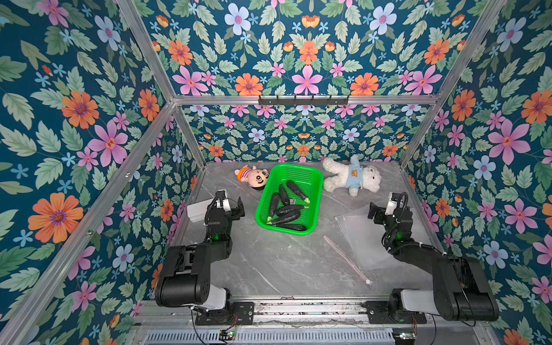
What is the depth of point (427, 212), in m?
1.07
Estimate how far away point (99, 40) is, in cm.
61.5
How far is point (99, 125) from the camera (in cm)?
62.1
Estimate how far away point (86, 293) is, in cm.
58.4
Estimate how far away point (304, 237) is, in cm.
93.5
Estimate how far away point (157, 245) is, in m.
0.88
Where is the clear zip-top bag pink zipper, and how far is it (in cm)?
(352, 263), 86.1 cm
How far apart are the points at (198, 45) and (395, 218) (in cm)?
94.4
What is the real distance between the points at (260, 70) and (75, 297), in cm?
93.1
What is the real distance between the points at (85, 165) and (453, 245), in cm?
134.1
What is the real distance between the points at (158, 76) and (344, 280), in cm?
110.7
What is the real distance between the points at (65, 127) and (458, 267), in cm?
101.3
